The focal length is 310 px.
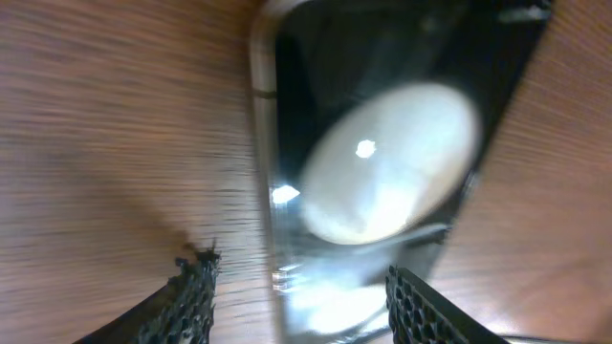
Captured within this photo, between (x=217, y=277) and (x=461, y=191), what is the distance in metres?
0.090

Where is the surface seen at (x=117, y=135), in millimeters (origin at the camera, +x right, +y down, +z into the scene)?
(-38, -8, 63)

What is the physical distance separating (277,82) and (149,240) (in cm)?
5.4

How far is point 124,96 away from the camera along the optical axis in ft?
0.194

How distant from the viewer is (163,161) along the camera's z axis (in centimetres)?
7.0

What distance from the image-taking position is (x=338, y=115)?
0.237 feet

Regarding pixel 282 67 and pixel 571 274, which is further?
pixel 571 274

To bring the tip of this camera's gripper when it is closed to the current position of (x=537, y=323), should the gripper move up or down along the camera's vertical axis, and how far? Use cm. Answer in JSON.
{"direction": "down", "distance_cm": 13.7}

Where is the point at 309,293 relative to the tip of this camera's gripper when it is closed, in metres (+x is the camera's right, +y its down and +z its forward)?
(0.002, 0.011, 0.020)

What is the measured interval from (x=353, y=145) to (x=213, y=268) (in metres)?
0.055

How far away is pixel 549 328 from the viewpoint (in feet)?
1.311

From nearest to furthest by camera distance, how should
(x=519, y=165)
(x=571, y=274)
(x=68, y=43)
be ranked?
(x=68, y=43) < (x=519, y=165) < (x=571, y=274)

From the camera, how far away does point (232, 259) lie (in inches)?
3.84

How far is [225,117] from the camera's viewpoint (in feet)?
0.225

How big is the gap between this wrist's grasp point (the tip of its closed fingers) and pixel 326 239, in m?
0.015

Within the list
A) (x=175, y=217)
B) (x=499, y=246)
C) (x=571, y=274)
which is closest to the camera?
(x=175, y=217)

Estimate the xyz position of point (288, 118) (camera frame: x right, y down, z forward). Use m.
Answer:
(-0.004, -0.012, 0.069)

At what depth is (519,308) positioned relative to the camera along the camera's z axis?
27.5cm

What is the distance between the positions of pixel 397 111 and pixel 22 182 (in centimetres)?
8.3

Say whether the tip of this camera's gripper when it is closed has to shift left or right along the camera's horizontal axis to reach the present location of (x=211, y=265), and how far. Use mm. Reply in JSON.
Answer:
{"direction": "left", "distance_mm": 27}

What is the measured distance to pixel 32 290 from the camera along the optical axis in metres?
0.078

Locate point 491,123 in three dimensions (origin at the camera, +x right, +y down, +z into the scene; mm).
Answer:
(58, -15, 97)

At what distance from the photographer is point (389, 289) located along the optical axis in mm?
94

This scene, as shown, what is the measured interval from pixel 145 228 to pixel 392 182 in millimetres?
69

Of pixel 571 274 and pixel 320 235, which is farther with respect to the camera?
pixel 571 274

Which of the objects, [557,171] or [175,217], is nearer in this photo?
[175,217]
